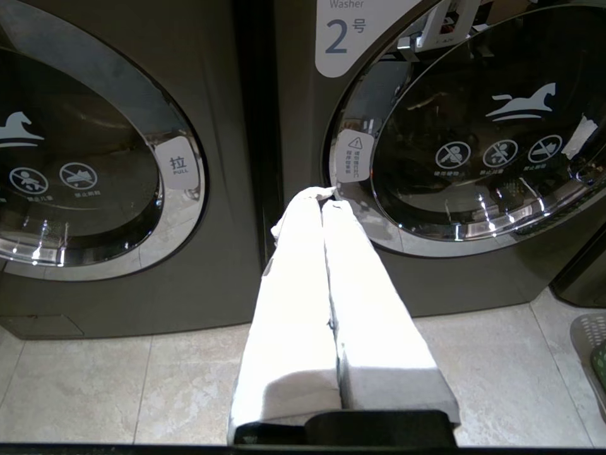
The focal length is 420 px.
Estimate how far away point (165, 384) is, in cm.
100.5
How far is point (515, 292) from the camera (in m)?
1.02
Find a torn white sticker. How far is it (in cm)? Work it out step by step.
Position in the image: (356, 143)
Opposite edges: (334, 154), (370, 159)
Apparent span = √((370 − 334)² + (159 − 154)²) = 36 px
Physical span ≈ 5.5 cm
Distance from the camera = focal length × physical span ÷ apparent span = 420 × 5.5 ÷ 36 = 64.2 cm
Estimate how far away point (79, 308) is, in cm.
93.6
